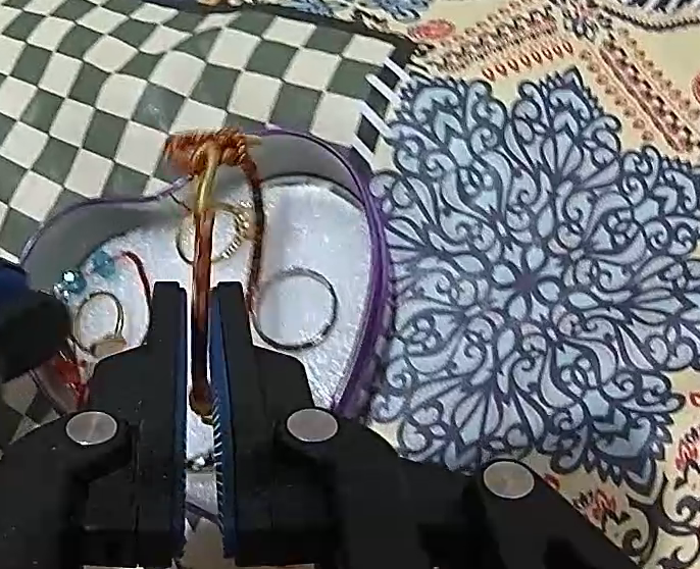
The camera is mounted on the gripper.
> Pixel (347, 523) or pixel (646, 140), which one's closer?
Pixel (347, 523)
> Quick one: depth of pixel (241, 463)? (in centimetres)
8.2 cm
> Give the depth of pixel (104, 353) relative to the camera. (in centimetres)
15.9 cm
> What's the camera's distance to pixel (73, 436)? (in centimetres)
7.6 cm
